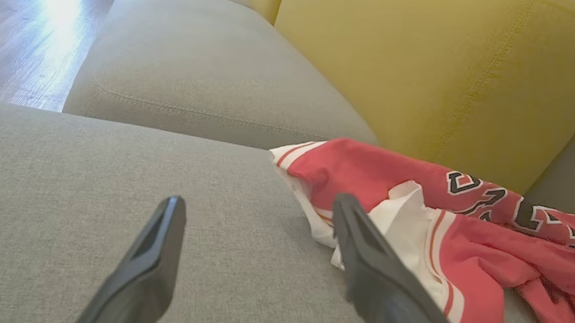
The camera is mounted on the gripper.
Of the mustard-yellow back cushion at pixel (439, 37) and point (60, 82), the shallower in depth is the mustard-yellow back cushion at pixel (439, 37).
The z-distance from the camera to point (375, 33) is 90.5 cm.
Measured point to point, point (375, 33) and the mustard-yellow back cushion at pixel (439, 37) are 21.1 cm apart.
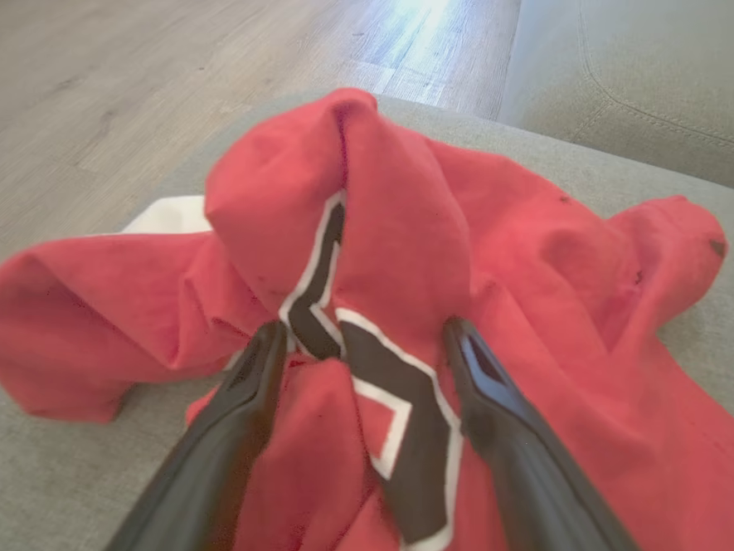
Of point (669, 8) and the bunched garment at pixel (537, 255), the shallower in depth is the bunched garment at pixel (537, 255).
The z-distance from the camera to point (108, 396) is 12.5 cm.
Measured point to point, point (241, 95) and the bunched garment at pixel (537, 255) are 92.6 cm apart.
